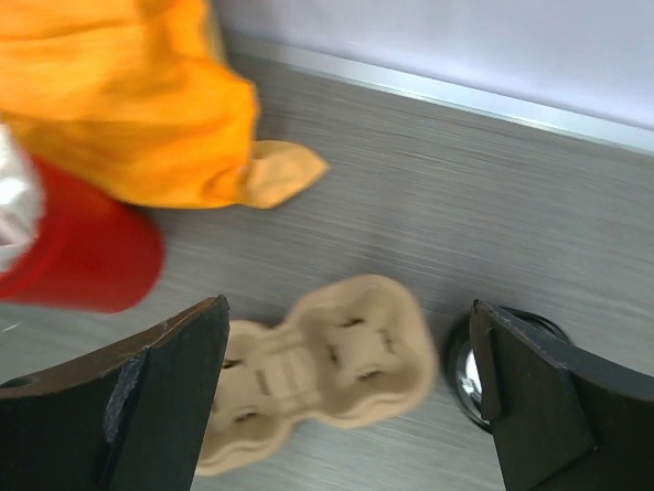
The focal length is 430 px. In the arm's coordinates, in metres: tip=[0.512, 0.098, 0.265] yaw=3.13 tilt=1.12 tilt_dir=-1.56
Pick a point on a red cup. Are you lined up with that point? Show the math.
Red cup: pixel (94, 258)
Where the gripper would land if lowered straight down: (364, 344)
Error right in the image ≈ -0.198 m
Error up in the image ≈ 0.058 m
Image right, in the arm's axes = (cos(yaw), sin(yaw)) = (cos(3.13), sin(3.13)) = (-1.000, 0.012)
Image up, in the arm's axes = (-sin(yaw), cos(yaw)) = (-0.012, -1.000)
Move = error right * image right + error up * image up = -0.198 * (-1.000, 0.012) + 0.058 * (-0.012, -1.000) = (0.197, -0.060) m
Target = tip + move = (0.512, 0.098) + (0.197, -0.060) = (0.709, 0.038) m
Length of the move = sqrt(0.197^2 + (-0.060)^2) = 0.206 m
Lined up (within 0.02 m)? 0.206 >= 0.02, so no
